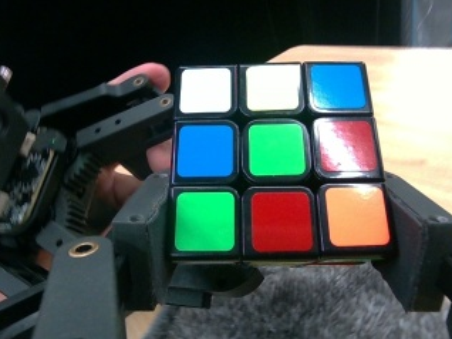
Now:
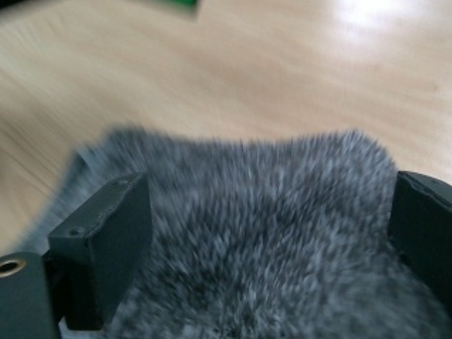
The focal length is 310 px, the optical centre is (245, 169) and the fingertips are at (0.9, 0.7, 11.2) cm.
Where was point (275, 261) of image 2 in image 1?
[331, 324]
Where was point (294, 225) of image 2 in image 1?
[343, 300]
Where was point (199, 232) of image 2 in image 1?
[281, 304]
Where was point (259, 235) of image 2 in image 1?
[320, 307]
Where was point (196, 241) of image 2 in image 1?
[279, 310]
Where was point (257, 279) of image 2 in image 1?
[319, 337]
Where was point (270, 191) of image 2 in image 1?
[325, 276]
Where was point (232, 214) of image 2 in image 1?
[301, 292]
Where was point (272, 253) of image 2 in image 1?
[329, 319]
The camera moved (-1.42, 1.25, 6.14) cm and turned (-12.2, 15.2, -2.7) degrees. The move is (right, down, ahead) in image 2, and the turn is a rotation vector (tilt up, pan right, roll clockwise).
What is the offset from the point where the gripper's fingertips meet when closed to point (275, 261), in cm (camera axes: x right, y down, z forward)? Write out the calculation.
Same point in image 1: (331, 324)
Lens distortion: small
With the camera's turn undone = (331, 324) rotated by (12.2, -15.2, 2.7) degrees = (238, 246)
Disparity in x = 238 - 275 = -37 px
Pixels from centre = 238 - 245 = -7 px
Depth = (focal length × move right - pixels from centre × move ahead) / disparity = (310 × (-1.42) - (-7) × 6.14) / (-37) = (-440.2 - (-42.98)) / (-37) = -397.22 / (-37) = 10.7 cm
Right of the camera = (x - centre x) × depth / focal length = (275 - 245) × 10.7 / 310 = 1.0 cm
Down from the camera = (y - centre y) × depth / focal length = (261 - 169) × 10.7 / 310 = 3.2 cm
From the fingertips = (right, down, depth) - fingertips = (1.0, 3.2, 10.7) - (0.9, 0.7, 11.2) = (0.1, 2.5, -0.5) cm
Between the fingers? no
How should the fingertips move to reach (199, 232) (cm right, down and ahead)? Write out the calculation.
Same point in image 1: (281, 304)
Lens distortion: small
With the camera's turn undone = (281, 304) rotated by (12.2, -15.2, 2.7) degrees = (194, 231)
Disparity in x = 194 - 199 = -5 px, too small to triangulate
Depth ≈ 13.0 cm
Right of the camera = (x - centre x) × depth / focal length = (199 - 245) × 13.0 / 310 = -1.9 cm
Down from the camera = (y - centre y) × depth / focal length = (232 - 169) × 13.0 / 310 = 2.6 cm
From the fingertips = (right, down, depth) - fingertips = (-1.9, 2.6, 13.0) - (0.9, 0.7, 11.2) = (-2.8, 1.9, 1.8) cm
Between the fingers? no
